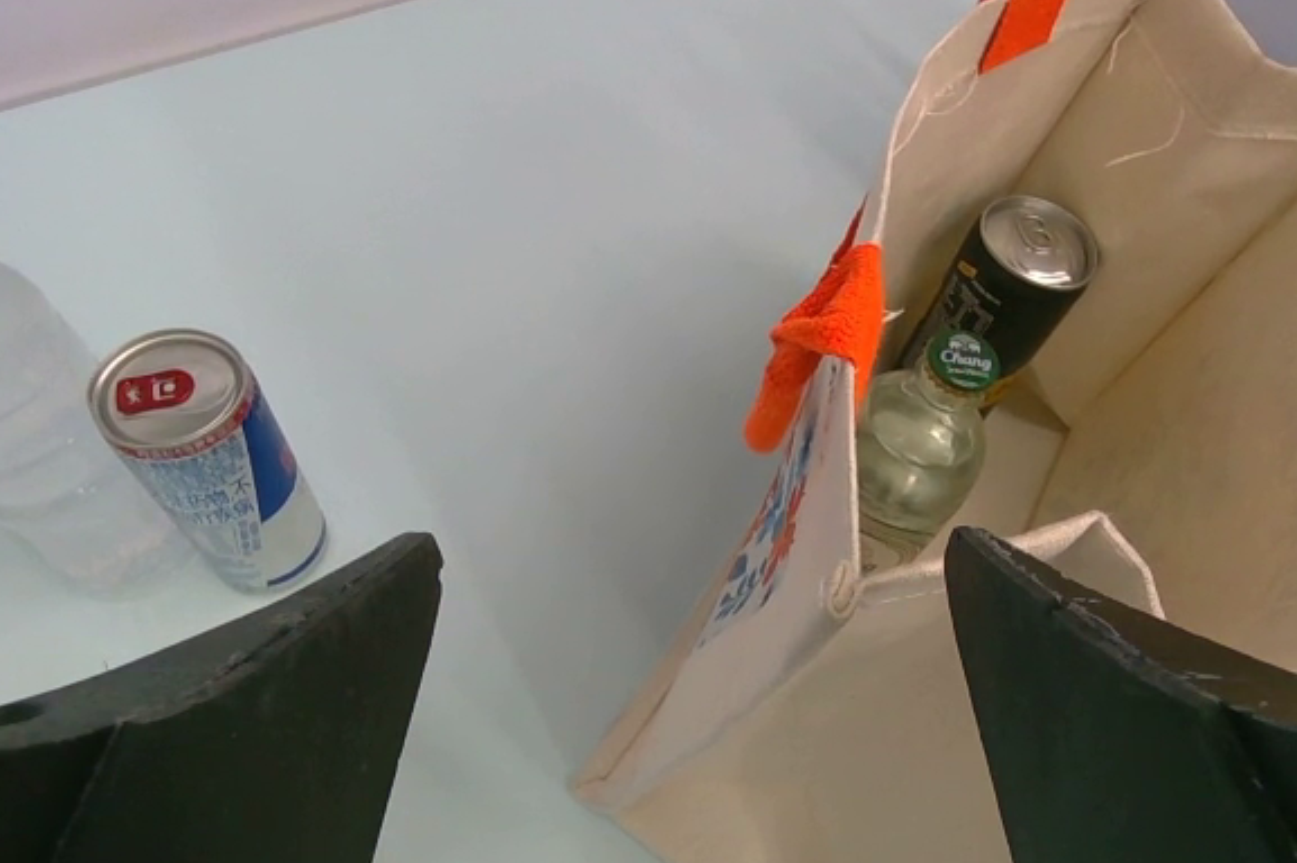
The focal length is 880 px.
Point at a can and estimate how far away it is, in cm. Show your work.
Pixel: (176, 398)
Endpoints: (158, 503), (274, 414)
Size in the image = √((274 − 158)² + (503 − 414)²) = 146 px
Real size ≈ 5.2 cm
Depth = focal length × real size / size in the image = 880 × 5.2 / 146 = 31.3 cm
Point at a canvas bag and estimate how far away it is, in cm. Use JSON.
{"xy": [1219, 398], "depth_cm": 36.0}
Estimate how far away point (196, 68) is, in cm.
58.2
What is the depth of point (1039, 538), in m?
0.178
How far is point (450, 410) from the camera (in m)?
0.470
